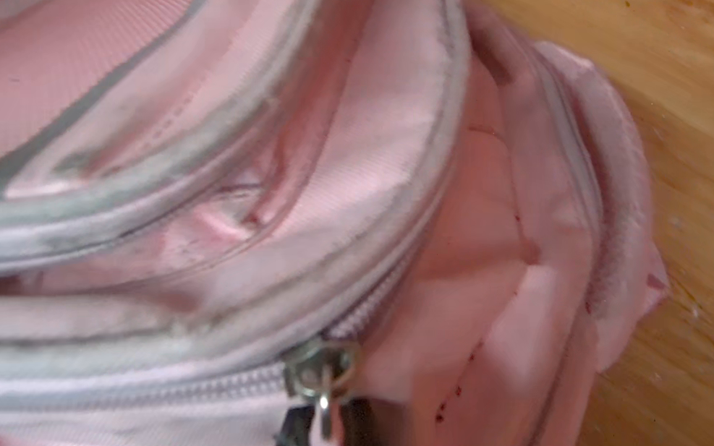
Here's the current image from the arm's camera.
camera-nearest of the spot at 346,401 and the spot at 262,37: the spot at 346,401
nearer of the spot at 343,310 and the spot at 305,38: the spot at 343,310
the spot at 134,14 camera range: 131 mm
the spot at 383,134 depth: 111 mm
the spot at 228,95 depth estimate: 106 mm
